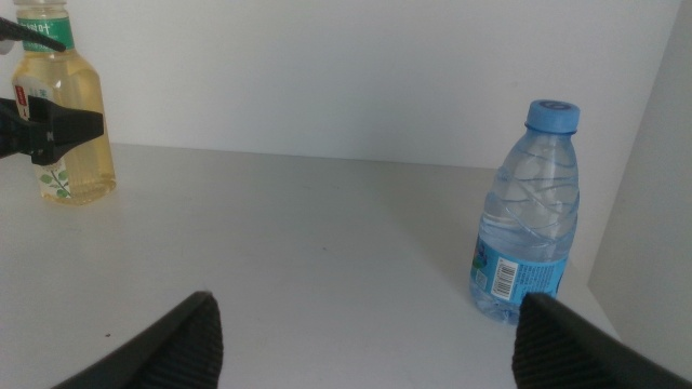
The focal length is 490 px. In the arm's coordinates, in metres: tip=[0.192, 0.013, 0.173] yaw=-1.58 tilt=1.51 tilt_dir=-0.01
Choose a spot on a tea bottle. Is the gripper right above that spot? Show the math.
Tea bottle: at (82, 84)
Spot straight below the gripper: below the picture
Error right in the picture ≈ -0.252 m
Error up in the picture ≈ 0.362 m
Picture right, in the arm's axes = (cos(yaw), sin(yaw)) = (cos(-1.58), sin(-1.58)) = (-0.009, -1.000)
Picture up, in the arm's axes = (-sin(yaw), cos(yaw)) = (1.000, -0.009)
Move = error right * picture right + error up * picture up = -0.252 * (-0.009, -1.000) + 0.362 * (1.000, -0.009) = (0.364, 0.249) m
Goal = tip + move = (0.192, 0.013) + (0.364, 0.249) = (0.556, 0.262) m
Length of the move = sqrt(0.364^2 + 0.249^2) = 0.441 m
Lined up (within 0.02 m)? 0.441 >= 0.02, so no
